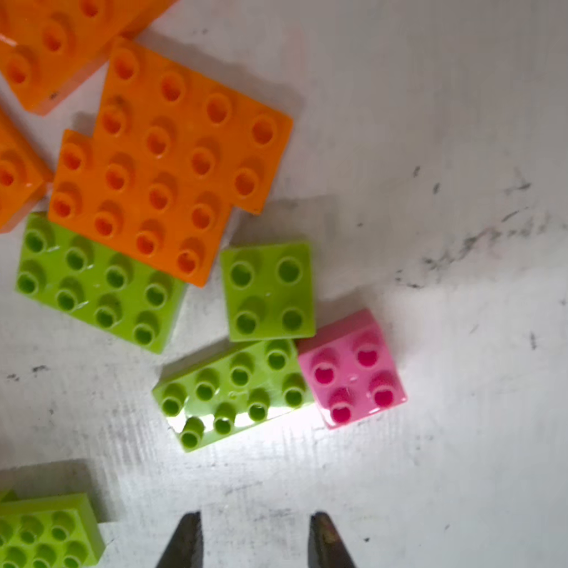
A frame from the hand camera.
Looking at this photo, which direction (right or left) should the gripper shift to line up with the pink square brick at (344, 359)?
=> Right
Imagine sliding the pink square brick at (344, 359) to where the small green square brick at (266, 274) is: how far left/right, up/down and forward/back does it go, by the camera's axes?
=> Left by 29 mm, then up by 29 mm, then back by 8 mm
